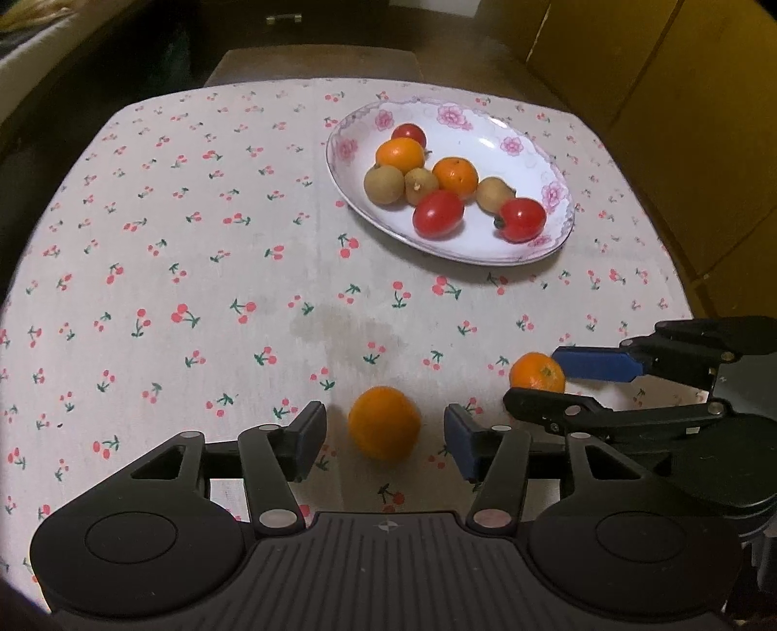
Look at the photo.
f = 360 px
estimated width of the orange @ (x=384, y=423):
3.2 centimetres
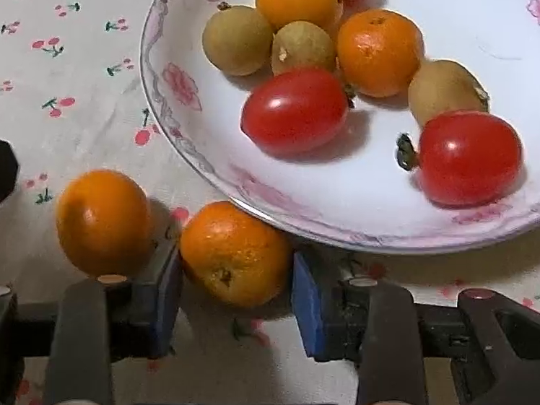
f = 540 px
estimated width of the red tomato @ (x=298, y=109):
3.6 centimetres
